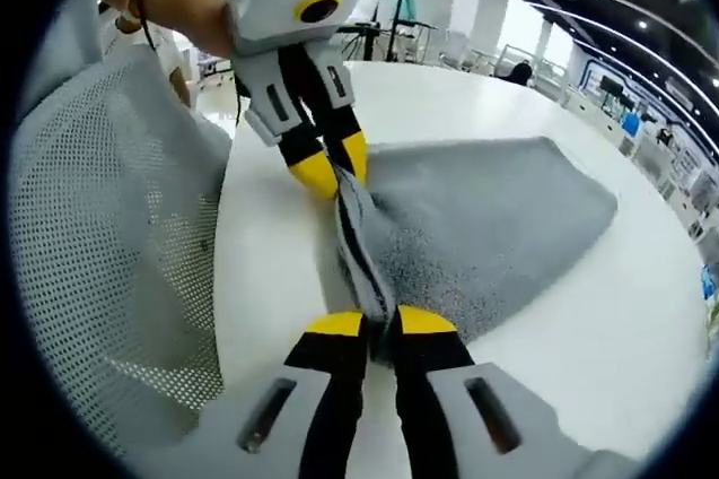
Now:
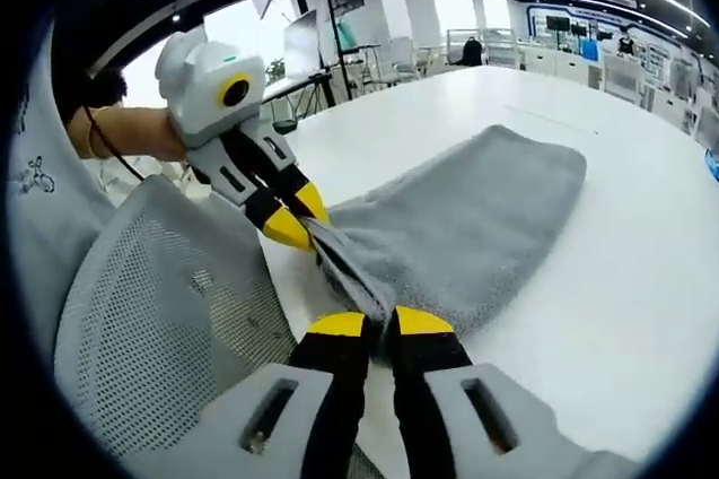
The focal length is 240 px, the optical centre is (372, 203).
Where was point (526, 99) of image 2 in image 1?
[563, 136]
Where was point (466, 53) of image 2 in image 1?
[515, 73]
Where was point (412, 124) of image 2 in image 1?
[444, 106]
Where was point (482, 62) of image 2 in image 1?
[527, 87]
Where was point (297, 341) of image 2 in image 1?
[220, 293]
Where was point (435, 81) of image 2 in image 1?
[481, 80]
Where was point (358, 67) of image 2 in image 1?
[407, 41]
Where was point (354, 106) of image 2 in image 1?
[390, 69]
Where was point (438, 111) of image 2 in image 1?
[474, 105]
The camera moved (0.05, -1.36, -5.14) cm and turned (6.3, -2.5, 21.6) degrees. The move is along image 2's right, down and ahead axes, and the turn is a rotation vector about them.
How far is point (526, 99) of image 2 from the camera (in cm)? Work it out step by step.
Match in image 1: (563, 136)
Lens distortion: too large to triangulate
Depth by eye ≈ 50.0 cm
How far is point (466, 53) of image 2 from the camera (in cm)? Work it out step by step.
Match in image 1: (515, 73)
Lens distortion: too large to triangulate
Depth by eye ≈ 225.6 cm
